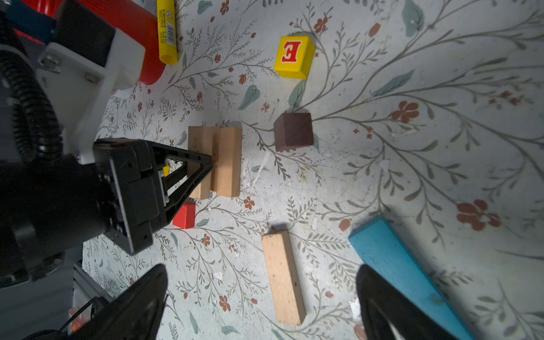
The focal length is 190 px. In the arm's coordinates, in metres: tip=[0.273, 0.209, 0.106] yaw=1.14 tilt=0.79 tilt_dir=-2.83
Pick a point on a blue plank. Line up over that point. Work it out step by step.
Blue plank: pixel (382, 252)
Spot straight below the gripper: (319, 232)
Error right in the picture ~ 0.050 m
Error up in the picture ~ -0.003 m
Picture right, in the arm's axes = (cos(yaw), sin(yaw)) = (cos(1.14), sin(1.14)) = (0.418, 0.909)
Picture up, in the arm's axes = (-sin(yaw), cos(yaw)) = (-0.909, 0.418)
Move = error right * picture right + error up * picture up = 0.050 * (0.418, 0.909) + (-0.003) * (-0.909, 0.418) = (0.024, 0.044) m
Target = tip + move = (0.273, 0.209) + (0.024, 0.044) = (0.297, 0.253) m
Length of the move = sqrt(0.024**2 + 0.044**2) = 0.050 m
Lined up before moving (within 0.02 m)? 0.050 >= 0.02, so no
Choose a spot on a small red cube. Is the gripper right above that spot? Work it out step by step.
Small red cube: pixel (184, 220)
Spot straight below the gripper: (319, 232)
Error right in the picture ~ -0.178 m
Error up in the picture ~ -0.005 m, ignoring height (the point only appears above the landing spot because of the viewpoint)
Picture right, in the arm's axes = (cos(yaw), sin(yaw)) = (cos(1.14), sin(1.14)) = (0.418, 0.909)
Picture up, in the arm's axes = (-sin(yaw), cos(yaw)) = (-0.909, 0.418)
Move = error right * picture right + error up * picture up = -0.178 * (0.418, 0.909) + (-0.005) * (-0.909, 0.418) = (-0.070, -0.164) m
Target = tip + move = (0.273, 0.209) + (-0.070, -0.164) = (0.203, 0.045) m
Length of the move = sqrt((-0.070)**2 + (-0.164)**2) = 0.178 m
Lined up (within 0.02 m)? 0.178 >= 0.02, so no
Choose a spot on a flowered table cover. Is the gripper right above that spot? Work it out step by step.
Flowered table cover: pixel (420, 93)
Spot straight below the gripper: (319, 232)
Error right in the picture ~ 0.077 m
Error up in the picture ~ 0.103 m
Picture right, in the arm's axes = (cos(yaw), sin(yaw)) = (cos(1.14), sin(1.14)) = (0.418, 0.909)
Picture up, in the arm's axes = (-sin(yaw), cos(yaw)) = (-0.909, 0.418)
Move = error right * picture right + error up * picture up = 0.077 * (0.418, 0.909) + 0.103 * (-0.909, 0.418) = (-0.061, 0.113) m
Target = tip + move = (0.273, 0.209) + (-0.061, 0.113) = (0.212, 0.322) m
Length of the move = sqrt((-0.061)**2 + 0.113**2) = 0.128 m
Lined up (within 0.02 m)? 0.128 >= 0.02, so no
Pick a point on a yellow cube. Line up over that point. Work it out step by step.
Yellow cube: pixel (297, 48)
Spot straight below the gripper: (319, 232)
Error right in the picture ~ -0.007 m
Error up in the picture ~ 0.154 m
Picture right, in the arm's axes = (cos(yaw), sin(yaw)) = (cos(1.14), sin(1.14)) = (0.418, 0.909)
Picture up, in the arm's axes = (-sin(yaw), cos(yaw)) = (-0.909, 0.418)
Move = error right * picture right + error up * picture up = -0.007 * (0.418, 0.909) + 0.154 * (-0.909, 0.418) = (-0.143, 0.058) m
Target = tip + move = (0.273, 0.209) + (-0.143, 0.058) = (0.130, 0.267) m
Length of the move = sqrt((-0.143)**2 + 0.058**2) = 0.154 m
Lined up before moving (within 0.02 m)? 0.154 >= 0.02, so no
